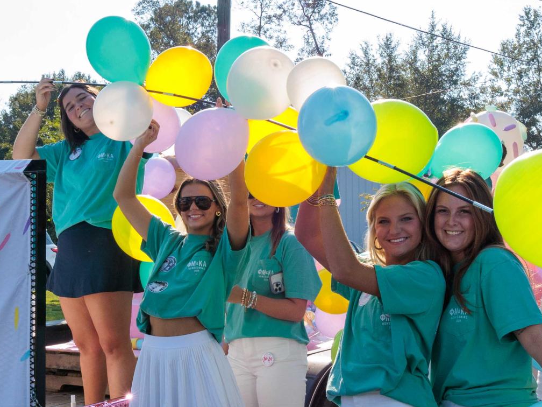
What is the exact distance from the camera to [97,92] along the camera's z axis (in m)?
4.31

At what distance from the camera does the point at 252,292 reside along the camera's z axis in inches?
147

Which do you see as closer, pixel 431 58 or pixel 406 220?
pixel 406 220

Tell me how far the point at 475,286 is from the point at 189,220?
1236 millimetres

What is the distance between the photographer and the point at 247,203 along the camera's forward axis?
133 inches

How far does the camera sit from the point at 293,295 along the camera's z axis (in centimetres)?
374

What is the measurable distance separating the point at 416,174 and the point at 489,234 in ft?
1.04

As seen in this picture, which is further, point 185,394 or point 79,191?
point 79,191

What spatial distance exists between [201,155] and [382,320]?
866 mm

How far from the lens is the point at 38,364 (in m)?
3.16

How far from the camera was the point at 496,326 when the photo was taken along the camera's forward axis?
2645 mm

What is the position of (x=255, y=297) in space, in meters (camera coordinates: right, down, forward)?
(-0.07, 0.41, 3.68)

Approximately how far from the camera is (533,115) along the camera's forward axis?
41.7 meters

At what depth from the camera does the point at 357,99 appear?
2481 mm

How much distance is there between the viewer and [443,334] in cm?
277

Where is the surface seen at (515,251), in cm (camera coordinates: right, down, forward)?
(71, 14, 250)

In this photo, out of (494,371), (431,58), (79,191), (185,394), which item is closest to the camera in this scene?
(494,371)

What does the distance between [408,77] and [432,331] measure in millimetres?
38184

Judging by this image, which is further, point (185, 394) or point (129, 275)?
point (129, 275)

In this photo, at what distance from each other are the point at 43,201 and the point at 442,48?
38941mm

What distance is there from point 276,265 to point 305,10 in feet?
85.5

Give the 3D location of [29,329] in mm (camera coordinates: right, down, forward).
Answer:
(-925, 483, 3175)

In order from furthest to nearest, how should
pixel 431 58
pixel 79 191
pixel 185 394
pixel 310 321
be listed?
pixel 431 58
pixel 310 321
pixel 79 191
pixel 185 394
